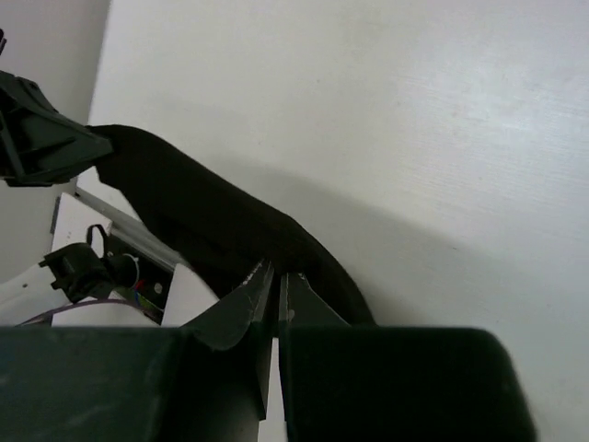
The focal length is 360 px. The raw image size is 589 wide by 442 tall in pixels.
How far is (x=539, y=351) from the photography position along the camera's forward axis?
0.356 metres

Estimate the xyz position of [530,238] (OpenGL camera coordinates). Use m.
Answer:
(0.235, -0.012, -0.356)

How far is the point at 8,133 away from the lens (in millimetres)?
306

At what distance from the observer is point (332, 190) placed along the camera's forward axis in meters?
0.463

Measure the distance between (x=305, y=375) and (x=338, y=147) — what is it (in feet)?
1.441

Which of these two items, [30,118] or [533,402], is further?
[533,402]

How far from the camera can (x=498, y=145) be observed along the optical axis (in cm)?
36.7

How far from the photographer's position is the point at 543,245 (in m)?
0.351

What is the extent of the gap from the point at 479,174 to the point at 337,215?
0.169 metres

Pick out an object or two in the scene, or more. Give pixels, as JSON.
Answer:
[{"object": "clothing", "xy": [198, 216]}]

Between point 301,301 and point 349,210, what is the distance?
1.197ft

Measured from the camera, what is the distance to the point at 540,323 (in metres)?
0.355

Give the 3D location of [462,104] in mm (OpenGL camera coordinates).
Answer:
(179, 131, -383)

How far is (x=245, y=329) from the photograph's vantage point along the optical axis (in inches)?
3.03

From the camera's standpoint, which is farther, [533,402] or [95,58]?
[95,58]

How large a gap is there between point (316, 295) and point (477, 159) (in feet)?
1.129

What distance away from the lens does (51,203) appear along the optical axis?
0.821m

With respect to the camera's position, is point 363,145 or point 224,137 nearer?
point 363,145
